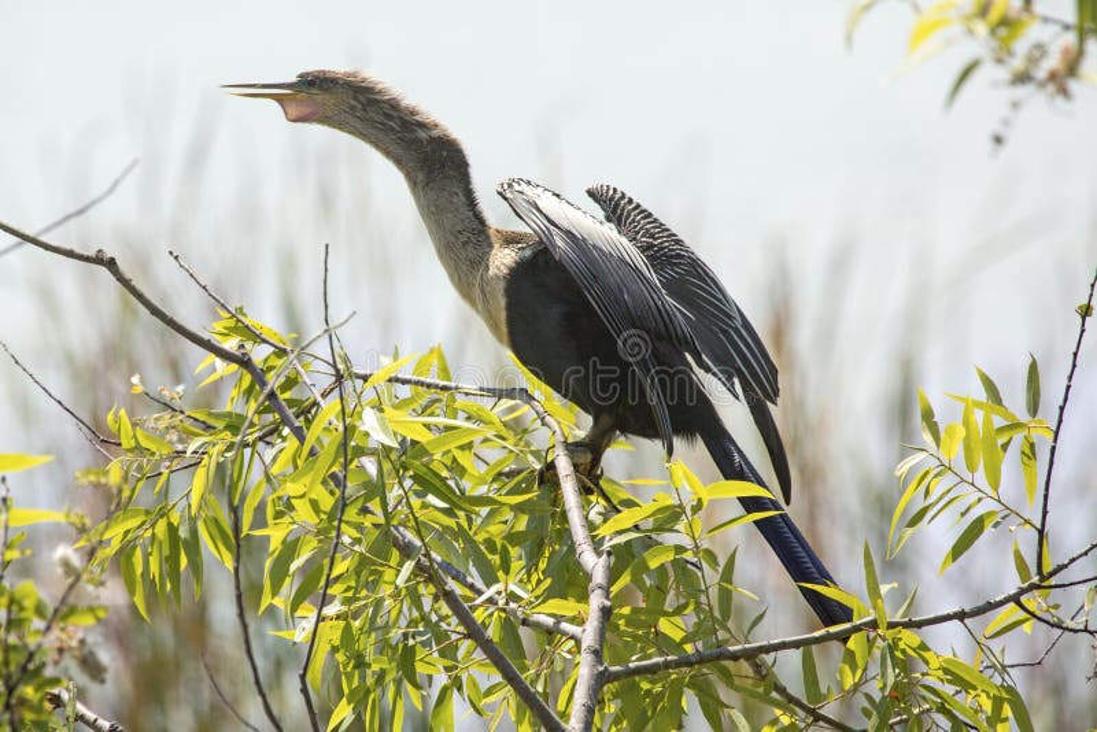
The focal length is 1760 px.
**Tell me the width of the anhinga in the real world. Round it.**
0.2 metres.

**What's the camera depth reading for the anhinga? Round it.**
1.8 metres.

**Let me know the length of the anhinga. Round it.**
0.8 metres.

